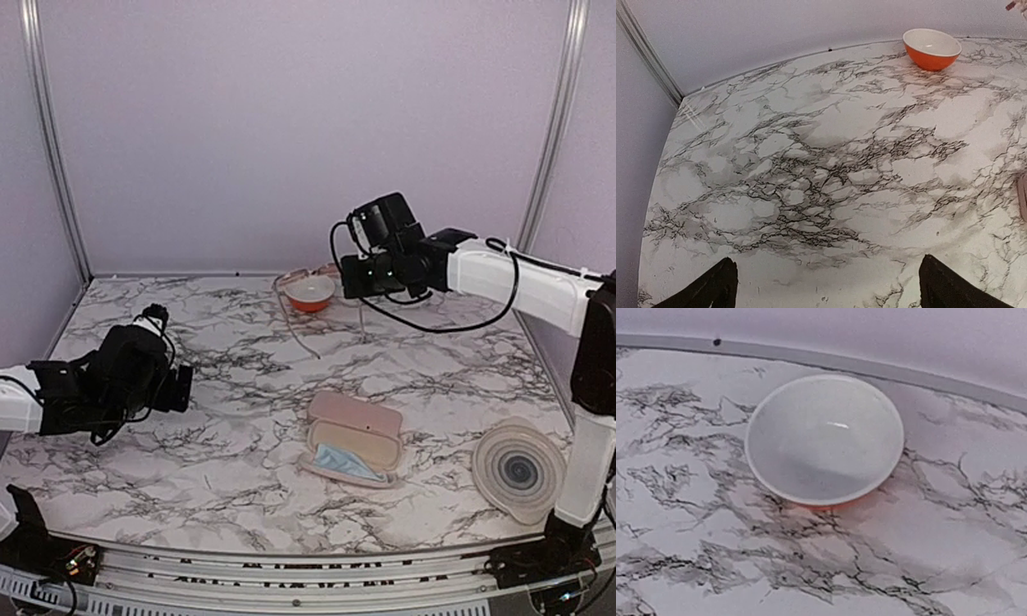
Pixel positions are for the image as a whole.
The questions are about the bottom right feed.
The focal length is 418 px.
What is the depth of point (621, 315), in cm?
45.7
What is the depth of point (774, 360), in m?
0.41
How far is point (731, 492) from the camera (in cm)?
34.9
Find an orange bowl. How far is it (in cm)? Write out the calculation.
Location: (824, 438)
Opposite edges: (744, 439), (904, 439)
Size in the image = 904 − 744 = 160 px
True size ≈ 11.8 cm
Distance = focal length × true size / size in the image = 418 × 11.8 / 160 = 30.8 cm
